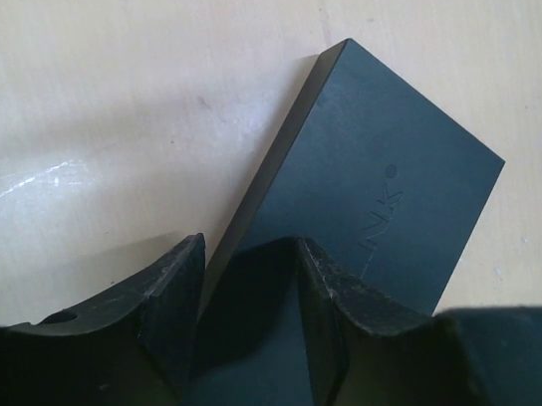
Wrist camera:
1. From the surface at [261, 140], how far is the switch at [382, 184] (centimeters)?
about 5.3 centimetres
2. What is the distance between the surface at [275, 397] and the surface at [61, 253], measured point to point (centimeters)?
about 9.9 centimetres
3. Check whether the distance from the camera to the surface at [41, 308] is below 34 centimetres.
yes
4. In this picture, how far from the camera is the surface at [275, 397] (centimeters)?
about 15.2 centimetres
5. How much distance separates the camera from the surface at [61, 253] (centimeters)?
about 14.4 centimetres
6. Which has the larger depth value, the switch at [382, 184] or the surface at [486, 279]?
the surface at [486, 279]
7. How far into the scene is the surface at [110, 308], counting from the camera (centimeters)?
about 8.0 centimetres
